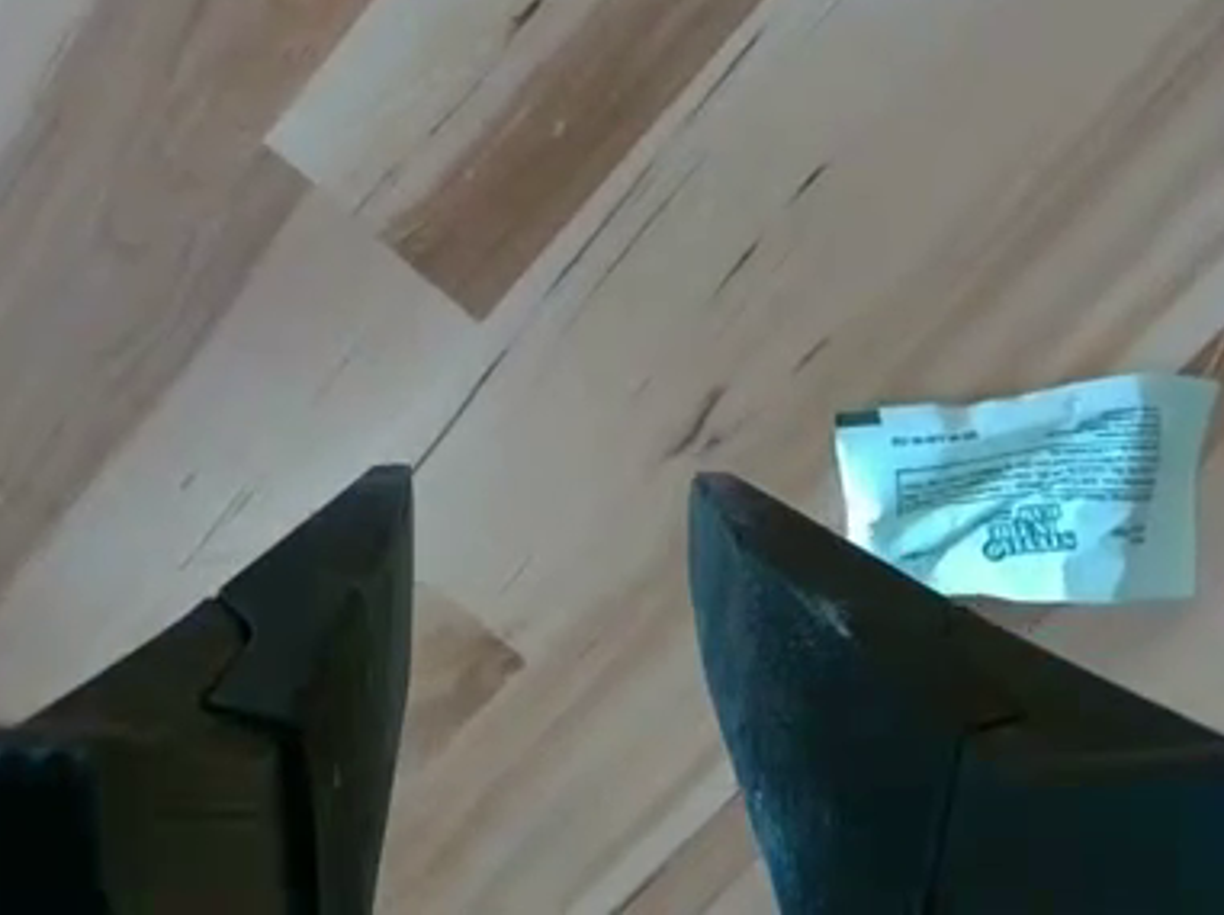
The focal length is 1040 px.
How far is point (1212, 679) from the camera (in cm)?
17.1
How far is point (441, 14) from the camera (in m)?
0.154
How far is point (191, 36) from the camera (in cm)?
15.6
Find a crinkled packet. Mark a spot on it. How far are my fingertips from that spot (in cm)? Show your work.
Where the fingertips would meet: at (566, 529), depth: about 11.0 cm
Crinkled packet: at (1023, 496), depth: about 16.3 cm
Forward = object depth - fingertip depth = 16.3 - 11.0 = 5.3 cm
Right of the fingertips: about 7.7 cm
Down from the fingertips: about 0.4 cm
Straight-line distance = sqrt(forward^2 + right^2 + down^2) = sqrt(5.3^2 + 7.7^2 + 0.4^2) = 9.4 cm
